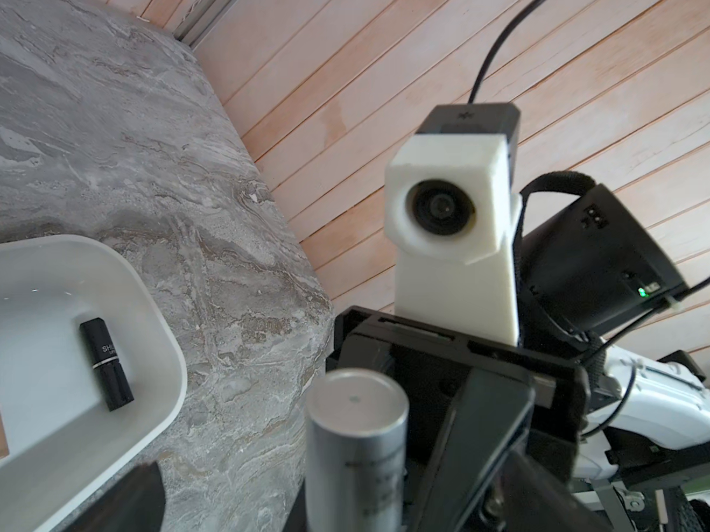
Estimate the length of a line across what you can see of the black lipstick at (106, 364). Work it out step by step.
Actual size ≈ 7.5 cm
Opposite edges: (89, 320), (122, 406)
Size in the image = √((122 - 89)² + (406 - 320)²) = 92 px
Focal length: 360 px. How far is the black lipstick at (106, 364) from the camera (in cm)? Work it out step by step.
Distance = focal length × actual size / size in the image = 360 × 7.5 / 92 = 29.3 cm
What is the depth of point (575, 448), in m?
0.118
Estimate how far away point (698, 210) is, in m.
0.548
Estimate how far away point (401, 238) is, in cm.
11.1
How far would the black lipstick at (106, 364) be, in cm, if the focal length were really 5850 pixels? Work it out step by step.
Distance = focal length × actual size / size in the image = 5850 × 7.5 / 92 = 476.9 cm
